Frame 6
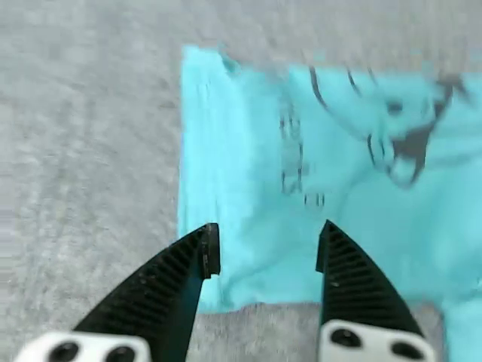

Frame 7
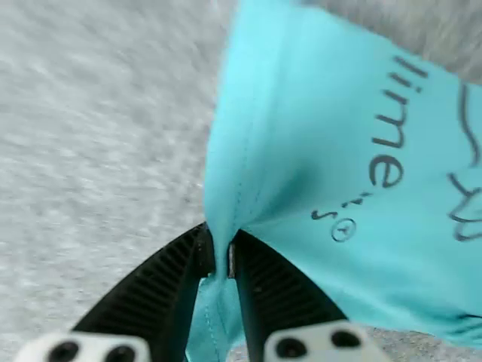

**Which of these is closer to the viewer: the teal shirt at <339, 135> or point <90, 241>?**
The teal shirt at <339, 135>

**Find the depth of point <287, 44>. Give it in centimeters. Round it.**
Around 12cm

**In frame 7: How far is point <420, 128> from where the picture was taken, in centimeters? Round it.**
Around 14cm

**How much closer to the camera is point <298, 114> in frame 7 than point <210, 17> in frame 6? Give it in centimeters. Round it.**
8cm

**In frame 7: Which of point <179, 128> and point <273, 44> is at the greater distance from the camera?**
Point <179, 128>

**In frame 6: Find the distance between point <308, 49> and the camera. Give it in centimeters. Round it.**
Around 22cm

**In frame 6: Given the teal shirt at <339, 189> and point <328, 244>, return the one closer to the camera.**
Point <328, 244>

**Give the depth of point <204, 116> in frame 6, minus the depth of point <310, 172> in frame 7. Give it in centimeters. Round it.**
5cm

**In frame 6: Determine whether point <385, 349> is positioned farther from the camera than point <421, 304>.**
No

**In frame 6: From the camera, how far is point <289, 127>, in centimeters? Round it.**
Around 19cm

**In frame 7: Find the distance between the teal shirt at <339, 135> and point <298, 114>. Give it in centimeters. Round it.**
Around 2cm

